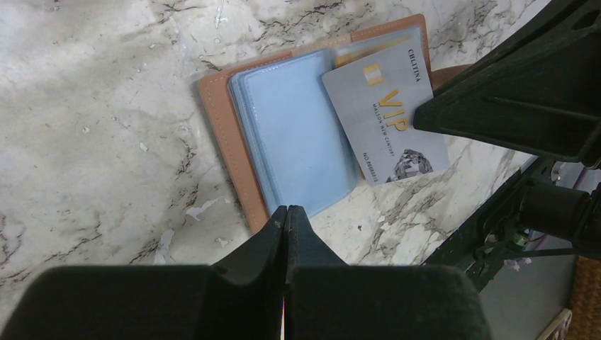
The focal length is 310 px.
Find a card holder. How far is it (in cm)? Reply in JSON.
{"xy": [297, 143], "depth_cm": 18.0}
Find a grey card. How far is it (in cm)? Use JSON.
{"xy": [378, 88], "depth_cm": 17.4}
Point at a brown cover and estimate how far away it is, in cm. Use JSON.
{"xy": [213, 88], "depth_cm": 15.2}
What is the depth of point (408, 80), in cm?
16.8
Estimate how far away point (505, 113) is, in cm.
15.5
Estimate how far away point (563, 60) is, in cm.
13.5
